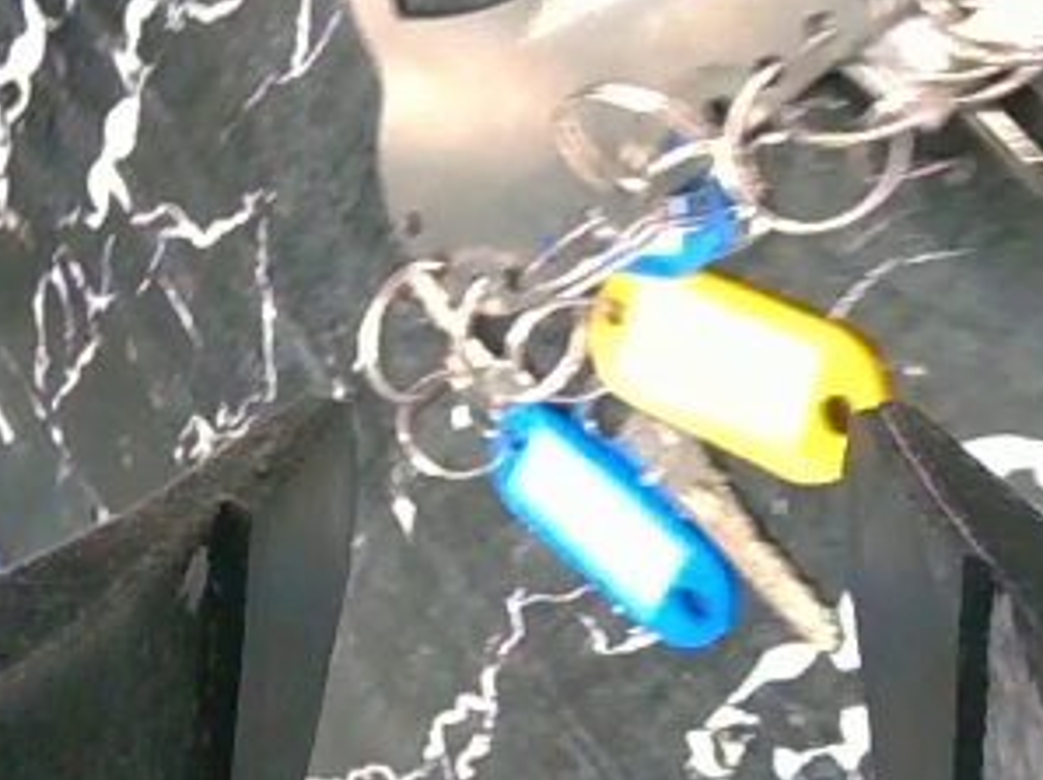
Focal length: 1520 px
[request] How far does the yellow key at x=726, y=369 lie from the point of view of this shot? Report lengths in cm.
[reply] 21.3 cm
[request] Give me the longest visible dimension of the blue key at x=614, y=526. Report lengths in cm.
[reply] 4.9 cm
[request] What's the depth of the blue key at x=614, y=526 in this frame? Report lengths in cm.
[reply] 23.3 cm
